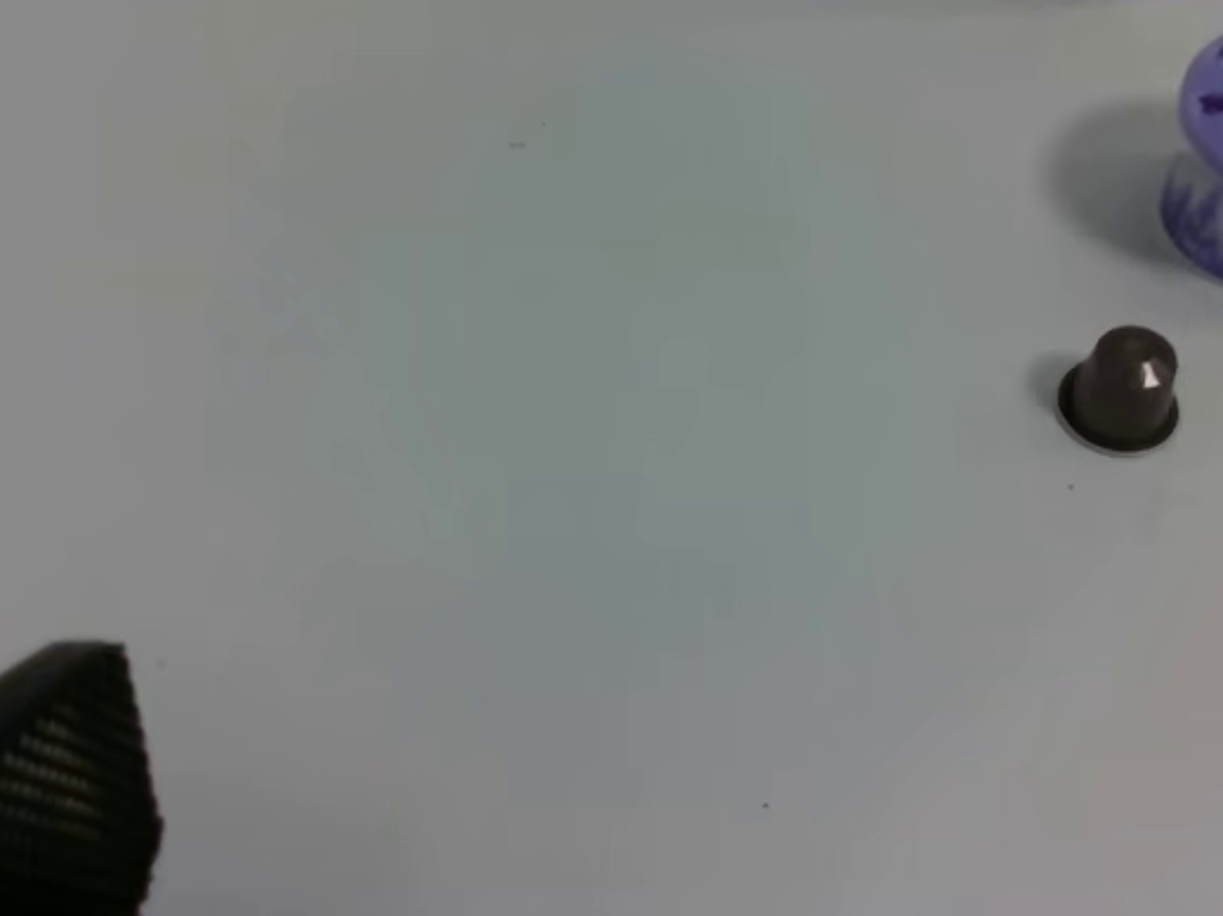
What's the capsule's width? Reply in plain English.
Best guess: 1.4 in.

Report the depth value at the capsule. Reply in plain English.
About 16.4 in from the camera.

